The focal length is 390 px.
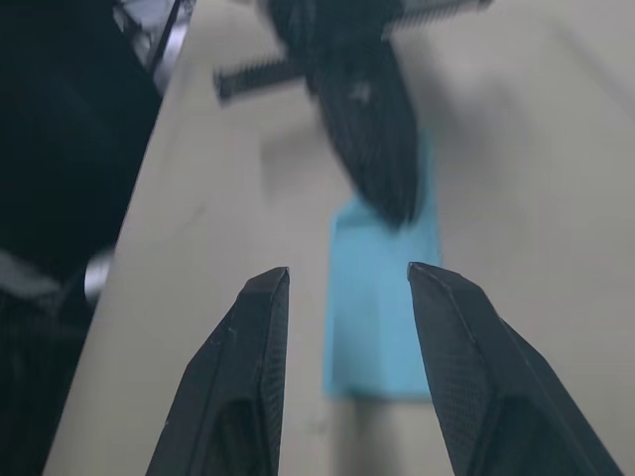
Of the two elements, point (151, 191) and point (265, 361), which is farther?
point (151, 191)

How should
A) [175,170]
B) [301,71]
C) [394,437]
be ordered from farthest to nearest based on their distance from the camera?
[175,170], [301,71], [394,437]

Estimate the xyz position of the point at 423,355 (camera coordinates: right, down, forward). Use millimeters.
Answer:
(25, 29, 93)

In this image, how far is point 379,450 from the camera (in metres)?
0.12

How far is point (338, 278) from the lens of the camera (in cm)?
15.0

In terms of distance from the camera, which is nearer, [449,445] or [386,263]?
[449,445]

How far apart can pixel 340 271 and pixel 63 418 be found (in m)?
0.12

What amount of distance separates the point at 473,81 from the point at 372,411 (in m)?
0.16

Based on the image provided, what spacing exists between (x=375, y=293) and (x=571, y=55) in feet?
0.50

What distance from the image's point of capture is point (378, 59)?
0.15 meters

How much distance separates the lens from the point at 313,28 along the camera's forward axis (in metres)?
0.14

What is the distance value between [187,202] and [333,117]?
0.09 metres

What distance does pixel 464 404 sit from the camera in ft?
0.22

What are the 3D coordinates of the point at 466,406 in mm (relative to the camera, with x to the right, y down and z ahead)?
(26, 30, 67)

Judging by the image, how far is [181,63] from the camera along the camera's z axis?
10.41 inches

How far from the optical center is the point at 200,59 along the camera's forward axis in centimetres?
26.2

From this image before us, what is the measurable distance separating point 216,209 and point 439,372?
0.14m

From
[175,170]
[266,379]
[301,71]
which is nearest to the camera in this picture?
[266,379]

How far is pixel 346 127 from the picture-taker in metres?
0.15

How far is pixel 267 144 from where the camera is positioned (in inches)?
7.92

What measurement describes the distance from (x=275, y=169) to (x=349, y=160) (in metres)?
0.05

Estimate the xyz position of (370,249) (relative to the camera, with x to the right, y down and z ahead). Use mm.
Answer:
(21, 6, 154)

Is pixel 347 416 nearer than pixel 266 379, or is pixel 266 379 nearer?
pixel 266 379
